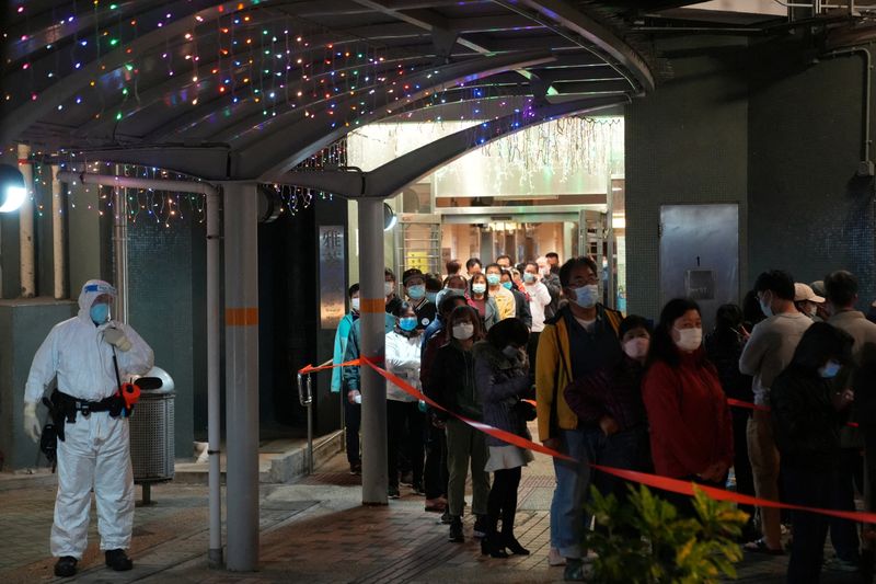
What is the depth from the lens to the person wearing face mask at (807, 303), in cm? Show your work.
Edges: (795, 282), (820, 319)
Physical size across the view: about 34.1 cm
Size in the image = sqrt((820 - 795)^2 + (319 - 282)^2) = 45 px
Focal length: about 1350 px
Depth = focal length * physical size / size in the image = 1350 * 34.1 / 45 = 1023.0 cm
